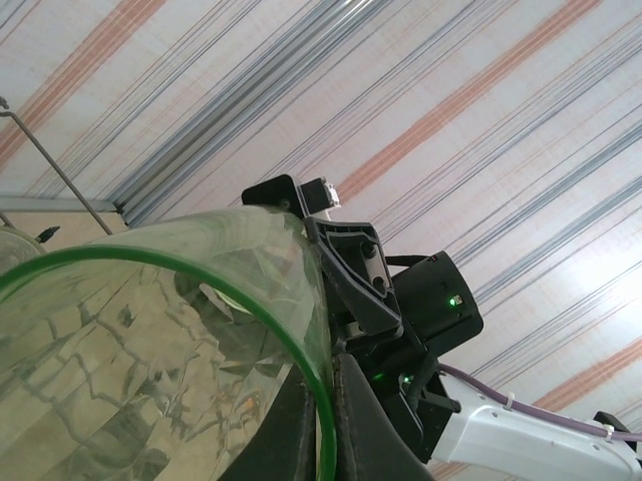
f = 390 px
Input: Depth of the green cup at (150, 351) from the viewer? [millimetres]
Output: about 133 millimetres
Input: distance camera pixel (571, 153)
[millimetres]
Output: about 661 millimetres
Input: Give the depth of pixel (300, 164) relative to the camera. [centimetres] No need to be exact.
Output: about 74 centimetres
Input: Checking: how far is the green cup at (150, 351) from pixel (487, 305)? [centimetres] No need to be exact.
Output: about 68 centimetres
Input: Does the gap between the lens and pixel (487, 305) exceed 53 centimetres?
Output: yes
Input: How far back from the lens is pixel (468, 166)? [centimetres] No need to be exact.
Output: about 69 centimetres
